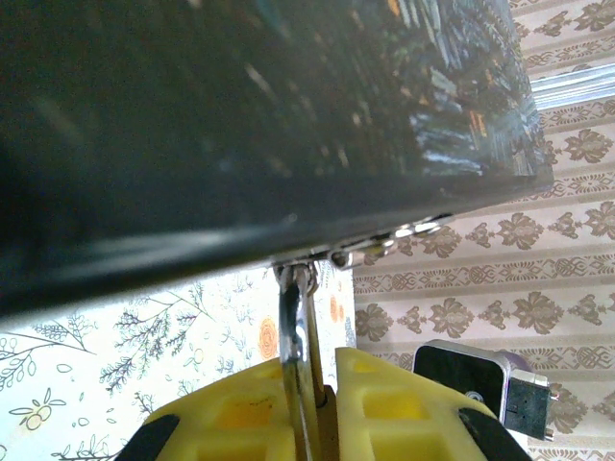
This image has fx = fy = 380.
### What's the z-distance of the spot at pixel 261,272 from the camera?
31.7 centimeters.

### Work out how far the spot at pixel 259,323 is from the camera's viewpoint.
30.1 centimeters.

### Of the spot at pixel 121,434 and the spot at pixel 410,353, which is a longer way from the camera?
The spot at pixel 410,353.

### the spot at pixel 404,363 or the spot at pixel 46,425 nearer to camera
The spot at pixel 46,425.

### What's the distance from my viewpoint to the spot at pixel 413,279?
68.3 centimeters.

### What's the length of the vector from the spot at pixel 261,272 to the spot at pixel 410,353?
42.9 centimeters.

